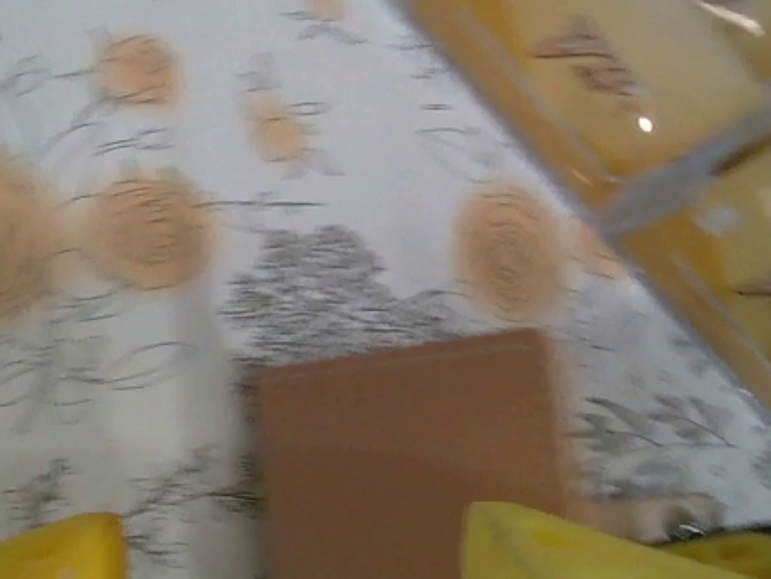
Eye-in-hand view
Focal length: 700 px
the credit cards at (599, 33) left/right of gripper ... right
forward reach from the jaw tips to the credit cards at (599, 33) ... 13.1 centimetres
